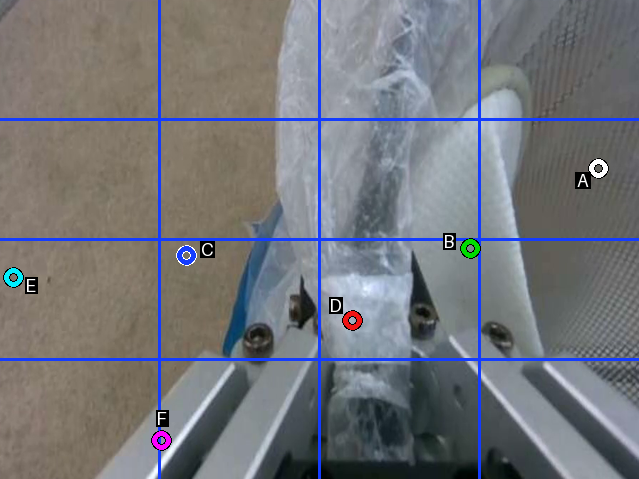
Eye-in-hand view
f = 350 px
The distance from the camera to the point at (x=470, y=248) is 156 millimeters.
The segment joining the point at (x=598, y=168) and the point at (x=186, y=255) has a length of 398 millimeters.
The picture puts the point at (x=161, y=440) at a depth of 65 millimeters.
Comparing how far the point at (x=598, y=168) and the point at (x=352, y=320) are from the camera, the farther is the point at (x=598, y=168).
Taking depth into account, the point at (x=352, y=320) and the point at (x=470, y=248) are 86 millimeters apart.
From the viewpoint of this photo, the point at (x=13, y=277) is 411 millimeters away.
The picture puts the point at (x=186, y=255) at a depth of 427 millimeters.
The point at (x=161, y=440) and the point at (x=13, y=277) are 480 millimeters apart.
